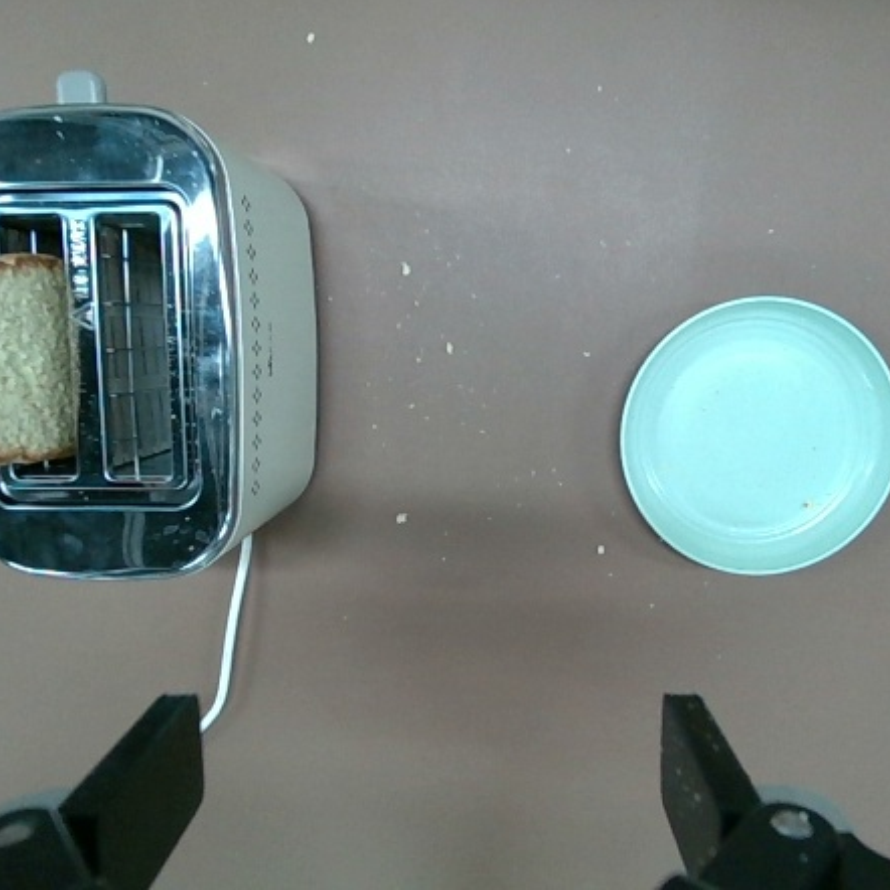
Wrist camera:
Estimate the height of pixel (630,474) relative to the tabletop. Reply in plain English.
Measured up from the tabletop, pixel (630,474) is at 1.8 centimeters.
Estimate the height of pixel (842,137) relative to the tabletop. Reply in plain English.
Pixel (842,137) is 0.0 centimeters above the tabletop.
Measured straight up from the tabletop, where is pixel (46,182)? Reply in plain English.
Measured up from the tabletop, pixel (46,182) is at 18.4 centimeters.
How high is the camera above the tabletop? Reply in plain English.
The camera is 57.3 centimeters above the tabletop.
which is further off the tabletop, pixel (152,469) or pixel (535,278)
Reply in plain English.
Of pixel (152,469) and pixel (535,278), pixel (152,469) is higher.
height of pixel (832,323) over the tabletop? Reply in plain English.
Pixel (832,323) is 1.8 centimeters above the tabletop.
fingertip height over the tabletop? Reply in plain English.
To bring its tips level with the tabletop, the hand must descend 41.7 centimeters.
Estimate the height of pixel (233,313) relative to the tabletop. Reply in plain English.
Pixel (233,313) is 17.7 centimeters above the tabletop.
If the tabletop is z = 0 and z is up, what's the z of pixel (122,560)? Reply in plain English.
Relative to the tabletop, the height of pixel (122,560) is 18.2 centimeters.
